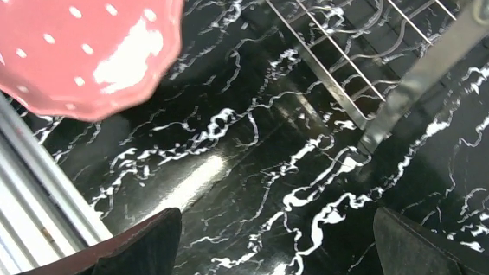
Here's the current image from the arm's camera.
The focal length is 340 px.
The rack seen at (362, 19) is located 363 millimetres from the end effector's fingertips.
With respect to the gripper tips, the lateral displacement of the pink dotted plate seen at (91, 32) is 171 millimetres left.
